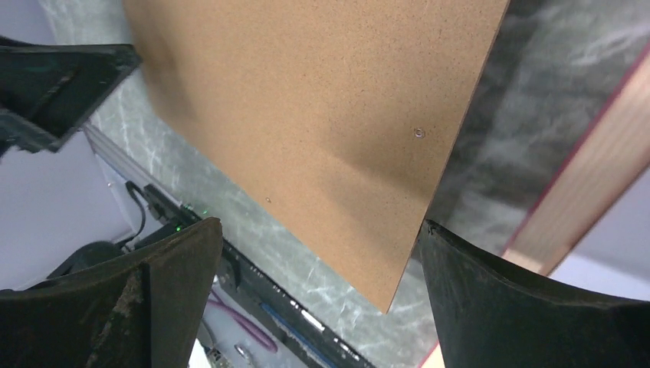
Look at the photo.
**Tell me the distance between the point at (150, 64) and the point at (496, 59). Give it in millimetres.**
It comes to 288 millimetres.

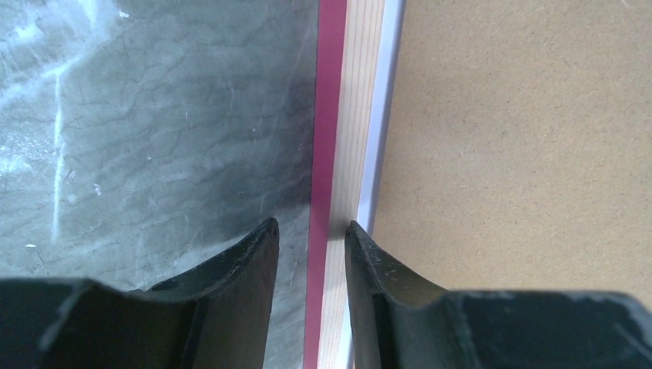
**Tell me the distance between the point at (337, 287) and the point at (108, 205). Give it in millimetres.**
It comes to 122 millimetres.

